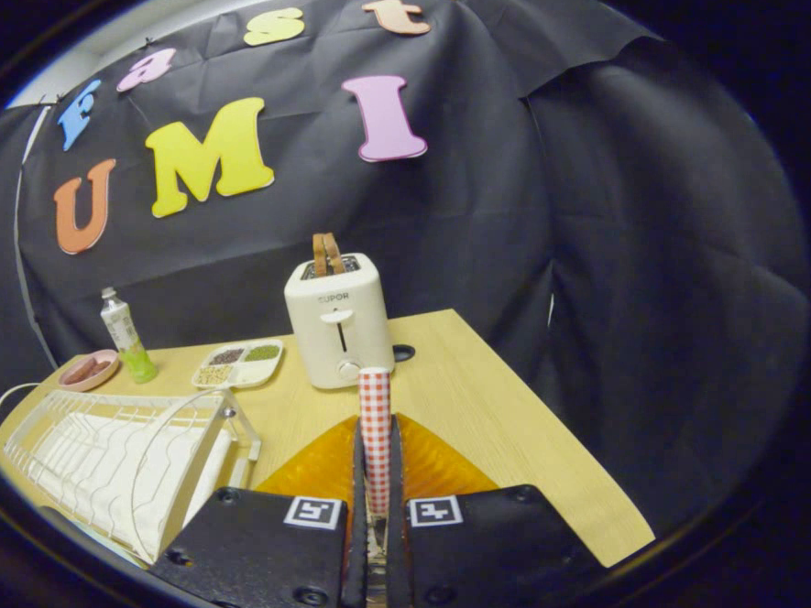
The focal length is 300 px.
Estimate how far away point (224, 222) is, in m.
0.607
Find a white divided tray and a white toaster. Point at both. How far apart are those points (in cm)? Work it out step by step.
White divided tray: pixel (237, 372), depth ≈ 43.5 cm
White toaster: pixel (335, 303), depth ≈ 34.3 cm
Difference across the image ≈ 22.3 cm
Depth difference = 43.5 - 34.3 = 9.2 cm
Distance = √(difference across the image² + depth difference²) = √(22.3² + 9.2²) = 24.1 cm
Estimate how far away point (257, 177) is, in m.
0.591
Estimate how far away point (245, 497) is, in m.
0.060
